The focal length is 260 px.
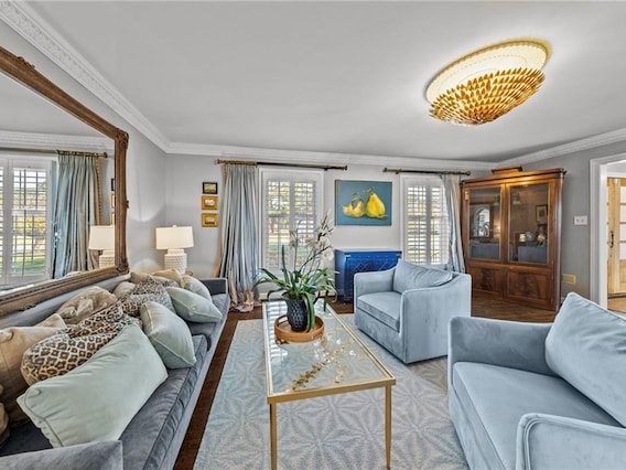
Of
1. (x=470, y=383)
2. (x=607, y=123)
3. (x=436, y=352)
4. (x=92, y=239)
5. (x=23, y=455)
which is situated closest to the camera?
(x=23, y=455)

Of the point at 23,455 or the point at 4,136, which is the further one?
the point at 4,136

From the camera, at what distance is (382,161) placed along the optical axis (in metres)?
4.58

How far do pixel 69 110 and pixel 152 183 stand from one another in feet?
4.91

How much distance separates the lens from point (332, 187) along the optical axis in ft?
14.5

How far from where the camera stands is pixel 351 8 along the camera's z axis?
140 cm

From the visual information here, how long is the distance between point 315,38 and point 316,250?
4.56 feet

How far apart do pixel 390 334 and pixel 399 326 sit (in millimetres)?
164

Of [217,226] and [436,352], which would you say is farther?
[217,226]

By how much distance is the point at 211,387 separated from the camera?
1907mm

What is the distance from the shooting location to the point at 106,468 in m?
0.65

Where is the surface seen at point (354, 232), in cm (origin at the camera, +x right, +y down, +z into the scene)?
(69, -5, 454)

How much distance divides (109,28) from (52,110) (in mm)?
669

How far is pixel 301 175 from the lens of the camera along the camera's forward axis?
4.25 metres

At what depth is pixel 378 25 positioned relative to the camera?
154cm

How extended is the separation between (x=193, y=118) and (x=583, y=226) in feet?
17.8

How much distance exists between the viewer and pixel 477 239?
4796 millimetres

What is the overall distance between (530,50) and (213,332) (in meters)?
2.93

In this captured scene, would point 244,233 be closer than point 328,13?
No

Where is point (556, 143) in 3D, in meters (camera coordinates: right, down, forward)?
(3.50, -1.32, 3.97)

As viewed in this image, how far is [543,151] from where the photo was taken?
4.30m

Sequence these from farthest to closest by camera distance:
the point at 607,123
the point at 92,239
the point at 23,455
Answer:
the point at 607,123
the point at 92,239
the point at 23,455

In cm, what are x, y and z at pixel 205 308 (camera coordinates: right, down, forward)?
(-89, 60, 205)
